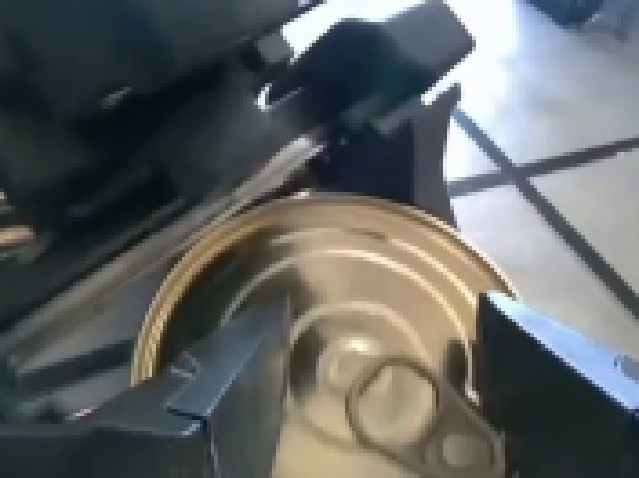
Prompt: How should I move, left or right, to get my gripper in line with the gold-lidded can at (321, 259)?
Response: left

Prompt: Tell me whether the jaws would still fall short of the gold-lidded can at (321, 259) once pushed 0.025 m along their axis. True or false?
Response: false

